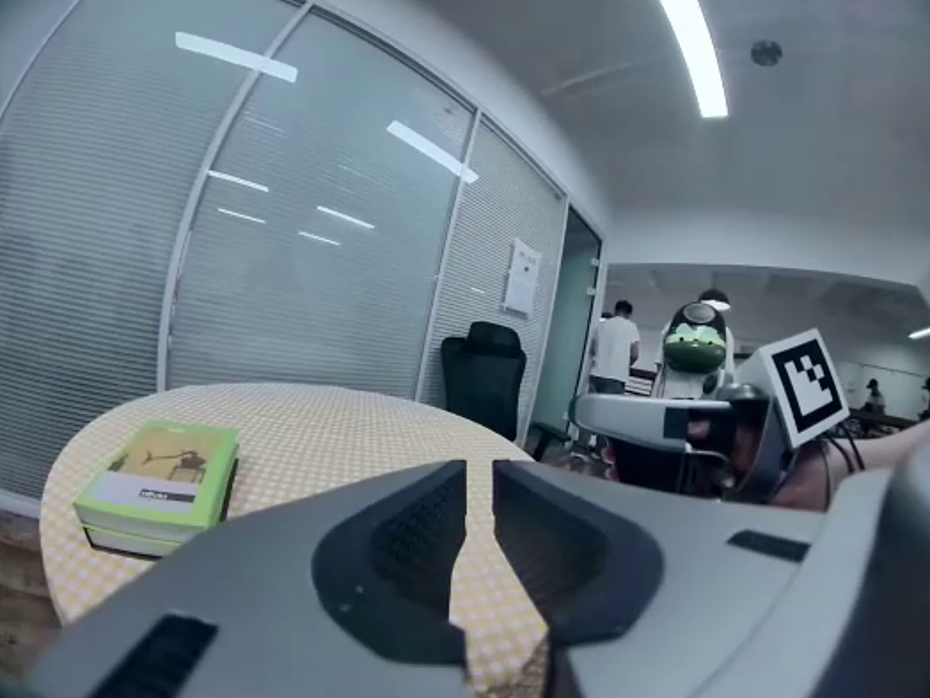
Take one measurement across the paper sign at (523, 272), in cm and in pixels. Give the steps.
Real size ≈ 47.1 cm
Opposite edges: (517, 311), (528, 245)
Apparent size = sqrt((528 - 517)^2 + (311 - 245)^2) = 67 px
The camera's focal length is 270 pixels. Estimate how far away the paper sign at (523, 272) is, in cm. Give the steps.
Distance from the camera = focal length * real size / apparent size = 270 * 47.1 / 67 = 189.8 cm
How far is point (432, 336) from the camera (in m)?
1.361
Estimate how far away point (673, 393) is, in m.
1.219
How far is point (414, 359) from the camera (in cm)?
131.7
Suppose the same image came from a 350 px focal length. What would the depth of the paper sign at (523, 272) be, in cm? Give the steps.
Distance from the camera = focal length * real size / apparent size = 350 * 47.1 / 67 = 246.0 cm
